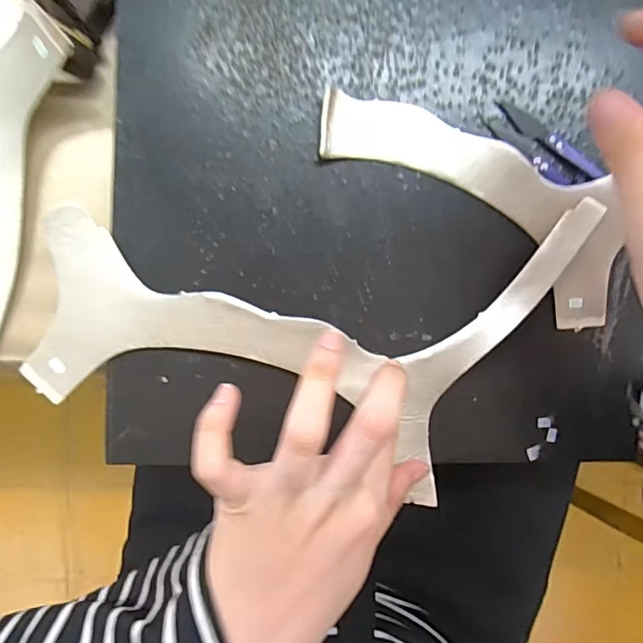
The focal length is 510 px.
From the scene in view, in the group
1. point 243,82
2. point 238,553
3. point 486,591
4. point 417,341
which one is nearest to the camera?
point 238,553

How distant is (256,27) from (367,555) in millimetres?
258

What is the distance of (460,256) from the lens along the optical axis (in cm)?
27.8

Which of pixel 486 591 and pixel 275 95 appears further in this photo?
pixel 486 591

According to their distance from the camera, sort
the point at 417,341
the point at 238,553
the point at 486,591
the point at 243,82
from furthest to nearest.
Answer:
the point at 486,591 → the point at 417,341 → the point at 243,82 → the point at 238,553

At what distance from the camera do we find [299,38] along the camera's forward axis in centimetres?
25.8

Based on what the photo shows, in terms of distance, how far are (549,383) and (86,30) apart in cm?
30.5

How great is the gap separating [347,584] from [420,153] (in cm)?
21.3

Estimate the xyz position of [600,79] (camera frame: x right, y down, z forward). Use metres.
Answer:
(0.151, -0.131, 0.278)

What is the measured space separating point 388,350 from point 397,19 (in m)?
0.17

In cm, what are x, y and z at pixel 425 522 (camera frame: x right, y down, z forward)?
(8.6, 16.7, 42.6)

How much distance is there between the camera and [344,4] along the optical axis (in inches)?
10.24

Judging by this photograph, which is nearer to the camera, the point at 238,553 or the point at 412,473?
the point at 238,553

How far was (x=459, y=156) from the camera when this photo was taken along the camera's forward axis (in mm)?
272

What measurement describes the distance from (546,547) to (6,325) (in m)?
0.47

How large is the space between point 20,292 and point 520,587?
0.47 meters

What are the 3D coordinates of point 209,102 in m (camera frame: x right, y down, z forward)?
(-0.055, -0.108, 0.255)

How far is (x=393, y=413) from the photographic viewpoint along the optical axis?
0.21m

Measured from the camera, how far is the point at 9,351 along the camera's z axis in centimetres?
28.6

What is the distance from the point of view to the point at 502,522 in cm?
46.2

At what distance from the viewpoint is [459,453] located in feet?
0.95

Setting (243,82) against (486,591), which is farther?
(486,591)

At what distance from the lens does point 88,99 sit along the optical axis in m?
0.27
